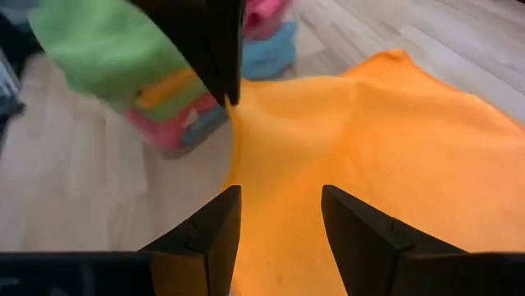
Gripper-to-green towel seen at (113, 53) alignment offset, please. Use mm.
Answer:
left by 123 / up by 54
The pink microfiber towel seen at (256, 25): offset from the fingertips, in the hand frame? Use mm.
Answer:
left by 16 / up by 82 / forward by 235
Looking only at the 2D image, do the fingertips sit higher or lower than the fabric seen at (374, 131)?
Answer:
Lower
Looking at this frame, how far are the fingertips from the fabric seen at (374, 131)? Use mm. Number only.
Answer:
196
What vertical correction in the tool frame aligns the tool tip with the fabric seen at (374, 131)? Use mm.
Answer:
down by 21
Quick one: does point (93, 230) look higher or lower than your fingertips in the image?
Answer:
Lower
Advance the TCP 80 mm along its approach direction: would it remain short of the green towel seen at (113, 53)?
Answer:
Yes
